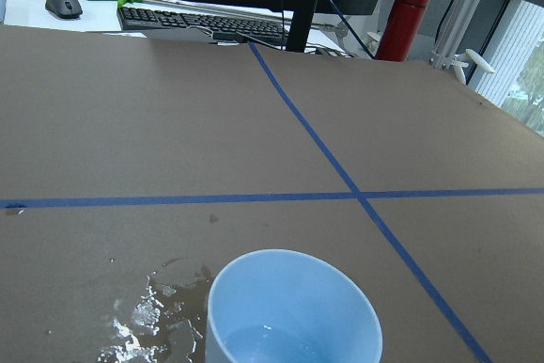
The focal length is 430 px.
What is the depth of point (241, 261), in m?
0.206
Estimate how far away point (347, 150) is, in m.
0.500
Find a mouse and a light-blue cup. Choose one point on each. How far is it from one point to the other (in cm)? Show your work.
Mouse: at (62, 4), depth ≈ 96.7 cm
Light-blue cup: at (294, 342), depth ≈ 23.6 cm
Gap in the image plane ≈ 65.7 cm
Depth gap = 96.7 − 23.6 = 73.1 cm
Distance = √(gap in the image plane² + depth gap²) = √(65.7² + 73.1²) = 98.3 cm
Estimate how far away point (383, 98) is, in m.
0.656
